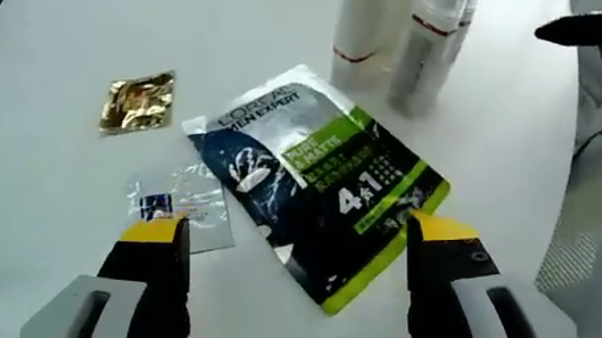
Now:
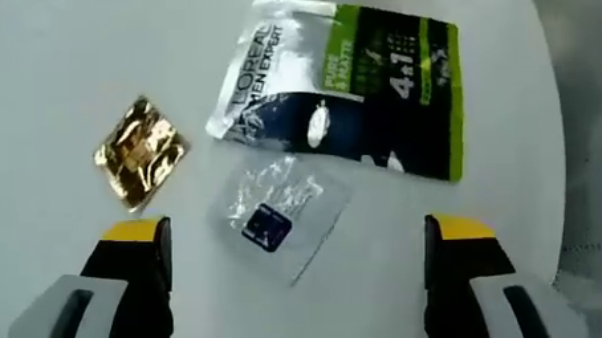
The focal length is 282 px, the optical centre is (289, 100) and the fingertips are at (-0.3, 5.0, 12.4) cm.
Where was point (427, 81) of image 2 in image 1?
[376, 214]
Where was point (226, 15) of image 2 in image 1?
[271, 62]
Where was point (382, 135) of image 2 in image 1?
[294, 225]
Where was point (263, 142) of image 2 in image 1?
[209, 158]
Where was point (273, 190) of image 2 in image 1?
[185, 193]
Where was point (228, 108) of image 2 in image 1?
[212, 121]
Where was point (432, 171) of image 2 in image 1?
[312, 289]
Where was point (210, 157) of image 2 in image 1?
[172, 140]
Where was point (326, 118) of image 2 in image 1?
[265, 178]
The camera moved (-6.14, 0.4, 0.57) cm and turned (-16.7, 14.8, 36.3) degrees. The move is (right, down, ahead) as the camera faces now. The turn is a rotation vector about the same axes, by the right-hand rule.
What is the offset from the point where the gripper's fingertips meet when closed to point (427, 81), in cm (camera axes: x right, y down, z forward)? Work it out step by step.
Same point in image 1: (376, 214)
Lens distortion: noticeable, but triangulation still works here
With the camera's turn undone = (376, 214) rotated by (16.7, -14.8, -36.3) degrees = (323, 83)
Shift in x = 323 - 427 = -104 px
Pixels from centre = 323 - 289 = 34 px
Depth = (focal length * move right - pixels from centre * move ahead) / shift = (282 * (-6.14) - 34 * 0.57) / (-104) = (-1731.48 - 19.38) / (-104) = -1750.86 / (-104) = 16.8 cm
Right of the camera ≈ 9.0 cm
Down from the camera ≈ -1.2 cm
Offset = (right, down, depth) - fingertips = (9.0, -1.2, 16.8) - (-0.3, 5.0, 12.4) = (9.3, -6.2, 4.4) cm
Between the fingers? no
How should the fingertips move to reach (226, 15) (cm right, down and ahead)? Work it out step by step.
Same point in image 1: (271, 62)
Lens distortion: small
With the camera's turn undone = (271, 62) rotated by (16.7, -14.8, -36.3) degrees = (145, 19)
Shift in x = 145 - 226 = -81 px
Pixels from centre = 145 - 289 = -144 px
Depth = (focal length * move right - pixels from centre * move ahead) / shift = (282 * (-6.14) - (-144) * 0.57) / (-81) = (-1731.48 - (-82.08)) / (-81) = -1649.4 / (-81) = 20.4 cm
Right of the camera ≈ -4.8 cm
Down from the camera ≈ -6.5 cm
Offset = (right, down, depth) - fingertips = (-4.8, -6.5, 20.4) - (-0.3, 5.0, 12.4) = (-4.5, -11.5, 8.0) cm
Between the fingers? no
